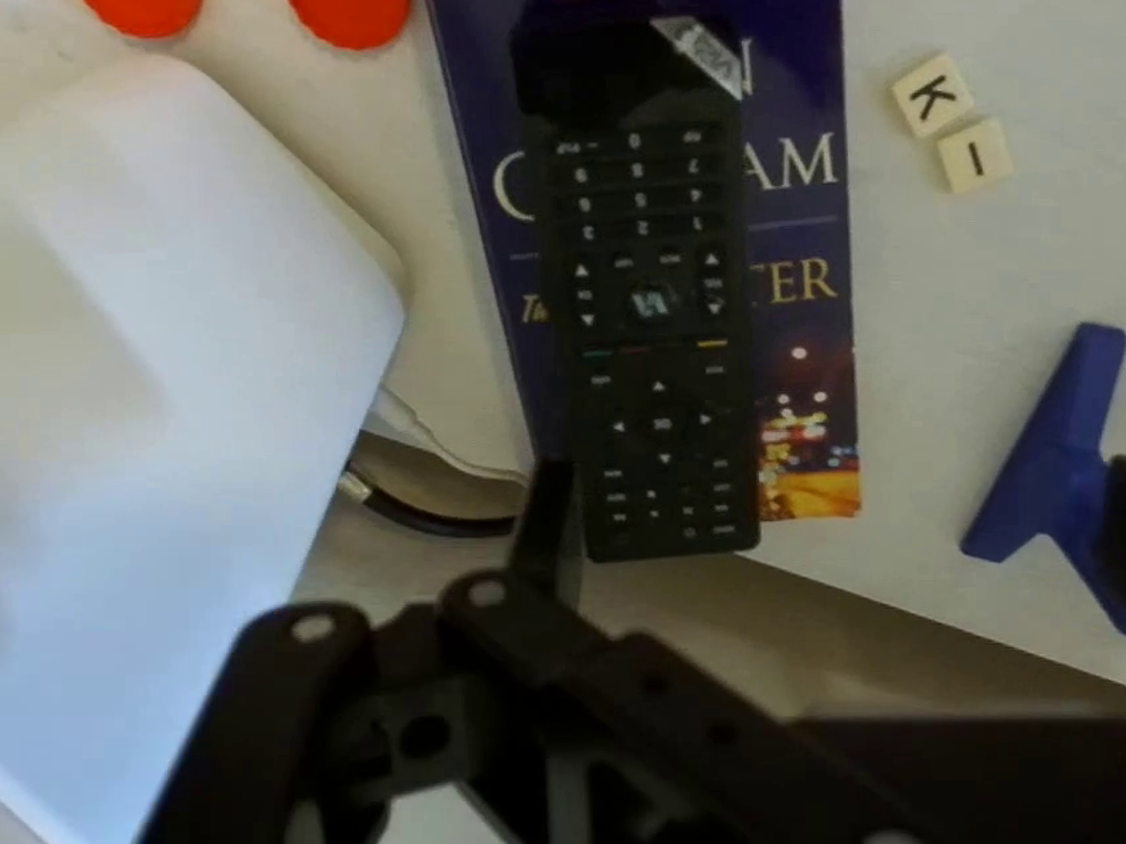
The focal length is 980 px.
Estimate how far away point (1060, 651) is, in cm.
40.2
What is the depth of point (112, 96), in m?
0.23
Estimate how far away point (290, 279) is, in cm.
23.7
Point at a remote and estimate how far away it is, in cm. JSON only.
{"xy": [630, 110], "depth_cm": 23.4}
